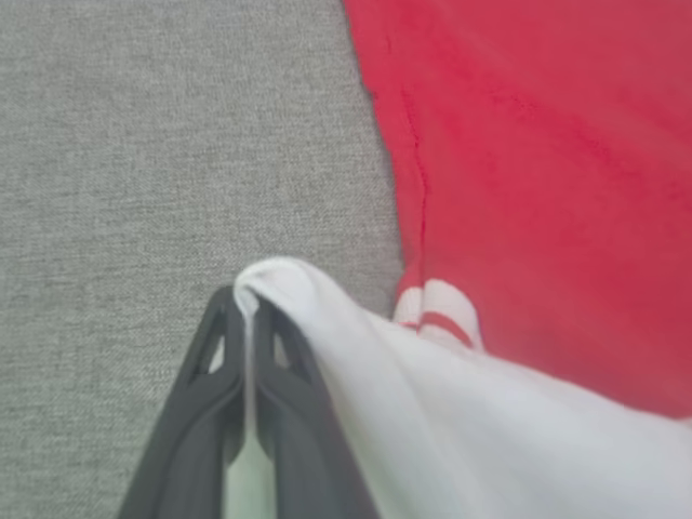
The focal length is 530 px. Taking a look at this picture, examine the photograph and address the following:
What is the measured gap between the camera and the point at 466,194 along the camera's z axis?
16.8cm

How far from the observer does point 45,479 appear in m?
0.114

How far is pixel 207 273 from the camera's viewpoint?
143 mm

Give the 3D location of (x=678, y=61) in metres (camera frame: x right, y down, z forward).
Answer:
(0.123, -0.074, 0.210)

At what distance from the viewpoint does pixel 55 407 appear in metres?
0.121

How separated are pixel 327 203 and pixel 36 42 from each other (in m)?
0.127

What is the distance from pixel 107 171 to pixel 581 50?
177 mm

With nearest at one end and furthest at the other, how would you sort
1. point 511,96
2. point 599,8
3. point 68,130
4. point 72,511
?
1. point 72,511
2. point 68,130
3. point 511,96
4. point 599,8

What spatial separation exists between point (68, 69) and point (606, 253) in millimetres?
185

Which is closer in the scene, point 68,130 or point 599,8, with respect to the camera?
point 68,130

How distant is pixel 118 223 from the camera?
146 millimetres

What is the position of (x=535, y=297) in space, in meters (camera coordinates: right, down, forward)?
(0.051, 0.010, 0.151)

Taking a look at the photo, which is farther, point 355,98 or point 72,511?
point 355,98

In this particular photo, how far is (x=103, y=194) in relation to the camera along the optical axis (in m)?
0.150

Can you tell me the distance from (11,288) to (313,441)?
11.0 cm

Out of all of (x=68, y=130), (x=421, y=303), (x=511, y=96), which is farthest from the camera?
(x=511, y=96)

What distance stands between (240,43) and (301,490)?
169 mm

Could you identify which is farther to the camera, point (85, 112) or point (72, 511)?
point (85, 112)

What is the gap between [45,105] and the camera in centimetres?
16.5

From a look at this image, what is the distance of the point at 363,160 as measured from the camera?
16.9 cm

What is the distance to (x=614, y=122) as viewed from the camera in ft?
0.621

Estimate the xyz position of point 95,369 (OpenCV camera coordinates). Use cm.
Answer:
(-6.4, 2.8, 12.7)

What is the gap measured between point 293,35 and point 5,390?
0.502 feet
